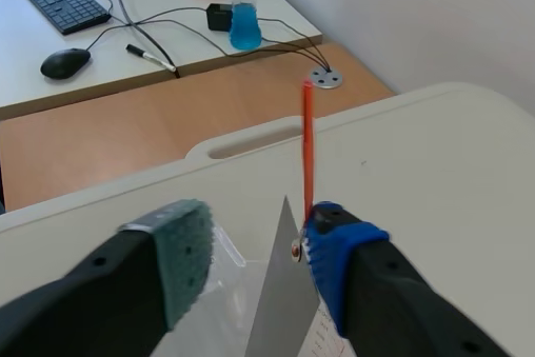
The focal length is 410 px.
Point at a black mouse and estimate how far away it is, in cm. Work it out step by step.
Pixel: (61, 64)
Edge pixels: (41, 71), (90, 55)
Size in the image = sqrt((90 - 41)**2 + (71 - 55)**2) = 52 px
Real size ~ 9.5 cm
Depth = focal length * real size / size in the image = 410 * 9.5 / 52 = 74.9 cm
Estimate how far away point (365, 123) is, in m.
0.405
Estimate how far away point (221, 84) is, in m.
0.809
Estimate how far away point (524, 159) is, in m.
0.384
